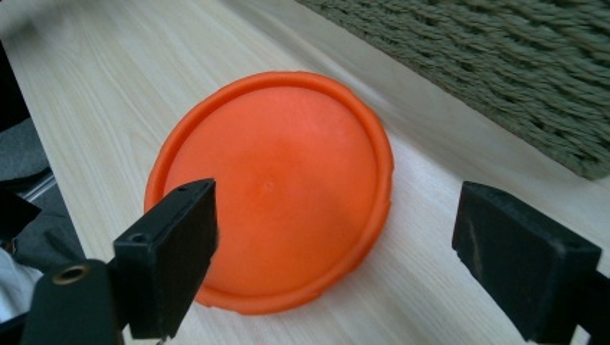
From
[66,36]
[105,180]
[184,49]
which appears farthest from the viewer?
[66,36]

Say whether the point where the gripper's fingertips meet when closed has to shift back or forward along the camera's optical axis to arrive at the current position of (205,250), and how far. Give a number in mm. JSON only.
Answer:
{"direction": "back", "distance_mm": 25}

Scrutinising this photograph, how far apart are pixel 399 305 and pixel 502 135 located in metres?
0.112

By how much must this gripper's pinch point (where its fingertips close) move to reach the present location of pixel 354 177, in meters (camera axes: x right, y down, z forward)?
(0.020, -0.004, 0.065)

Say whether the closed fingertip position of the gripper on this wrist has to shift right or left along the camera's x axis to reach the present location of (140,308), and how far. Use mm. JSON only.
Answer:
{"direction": "left", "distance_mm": 43}

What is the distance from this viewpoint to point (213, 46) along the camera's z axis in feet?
0.899

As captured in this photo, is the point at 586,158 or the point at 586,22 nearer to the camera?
the point at 586,22

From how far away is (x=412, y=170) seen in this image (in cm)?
18.3

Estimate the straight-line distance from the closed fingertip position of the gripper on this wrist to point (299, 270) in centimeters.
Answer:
6.8

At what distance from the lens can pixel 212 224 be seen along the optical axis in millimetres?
92

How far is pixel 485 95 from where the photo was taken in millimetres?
172

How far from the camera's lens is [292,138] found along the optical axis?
201 mm

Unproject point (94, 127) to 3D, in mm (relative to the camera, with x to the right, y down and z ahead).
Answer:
(-182, -39, 269)

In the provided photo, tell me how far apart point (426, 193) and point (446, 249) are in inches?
1.25

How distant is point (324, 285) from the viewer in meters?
0.149

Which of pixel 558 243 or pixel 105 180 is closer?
pixel 558 243

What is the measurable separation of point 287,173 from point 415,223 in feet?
0.263

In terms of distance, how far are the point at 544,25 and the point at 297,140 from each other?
13.2 cm

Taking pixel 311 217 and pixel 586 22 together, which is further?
pixel 311 217

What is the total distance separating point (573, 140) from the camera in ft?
0.485

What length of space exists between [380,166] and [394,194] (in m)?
0.024

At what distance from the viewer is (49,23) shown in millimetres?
366

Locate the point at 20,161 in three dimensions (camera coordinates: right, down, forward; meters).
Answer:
(-1.240, -0.046, 1.358)

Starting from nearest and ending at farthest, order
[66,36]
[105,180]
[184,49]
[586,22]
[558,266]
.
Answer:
[558,266]
[586,22]
[105,180]
[184,49]
[66,36]

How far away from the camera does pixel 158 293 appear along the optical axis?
0.065 meters

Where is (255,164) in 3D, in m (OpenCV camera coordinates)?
(-0.032, -0.005, 0.202)

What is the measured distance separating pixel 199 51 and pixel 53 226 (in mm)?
256
